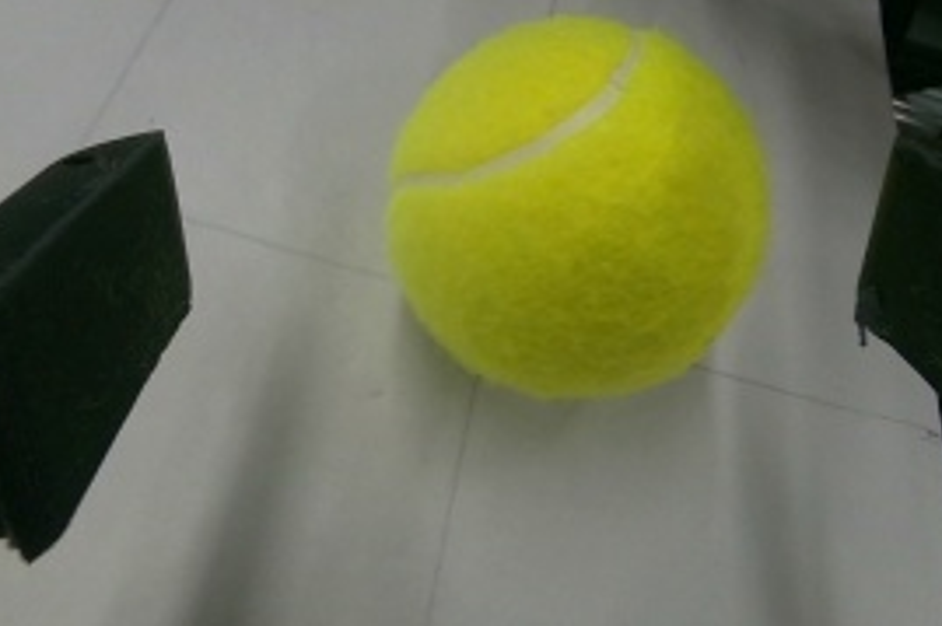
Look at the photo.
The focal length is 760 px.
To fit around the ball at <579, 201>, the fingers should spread 0.061 m.
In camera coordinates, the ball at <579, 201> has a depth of 0.109 m.
